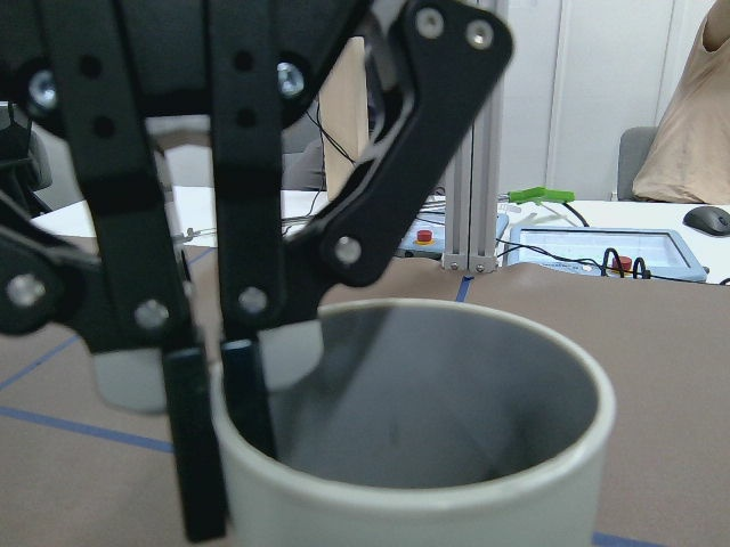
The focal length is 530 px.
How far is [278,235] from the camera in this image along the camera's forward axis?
10.0cm

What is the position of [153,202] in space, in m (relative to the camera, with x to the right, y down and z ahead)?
(-0.037, -0.012, 0.093)

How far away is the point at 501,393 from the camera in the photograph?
14.3cm

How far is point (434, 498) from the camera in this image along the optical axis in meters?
0.076

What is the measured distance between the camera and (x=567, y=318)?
1.852ft

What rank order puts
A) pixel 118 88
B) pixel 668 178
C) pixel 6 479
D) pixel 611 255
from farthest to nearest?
pixel 668 178 → pixel 611 255 → pixel 6 479 → pixel 118 88

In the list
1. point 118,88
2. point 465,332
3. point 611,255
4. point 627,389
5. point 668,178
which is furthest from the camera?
point 668,178

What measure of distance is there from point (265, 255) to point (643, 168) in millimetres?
1808

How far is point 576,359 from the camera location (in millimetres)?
124

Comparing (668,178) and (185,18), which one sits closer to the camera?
(185,18)

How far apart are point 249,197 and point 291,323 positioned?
2.6 cm

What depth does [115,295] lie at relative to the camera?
94 mm

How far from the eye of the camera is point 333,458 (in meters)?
0.147

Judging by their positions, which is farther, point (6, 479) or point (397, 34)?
point (6, 479)

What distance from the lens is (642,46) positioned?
84.87 inches

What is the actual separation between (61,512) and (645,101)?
8.233ft

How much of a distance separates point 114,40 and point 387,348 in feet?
0.328

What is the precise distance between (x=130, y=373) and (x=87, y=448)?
1.248ft

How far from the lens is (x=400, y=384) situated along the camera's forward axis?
152mm

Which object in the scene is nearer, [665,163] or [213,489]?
[213,489]

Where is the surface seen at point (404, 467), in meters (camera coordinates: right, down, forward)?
(0.011, 0.057, 0.154)

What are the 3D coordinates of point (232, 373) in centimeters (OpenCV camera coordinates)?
(-2.6, 2.0, 10.2)

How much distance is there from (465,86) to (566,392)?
7.5cm
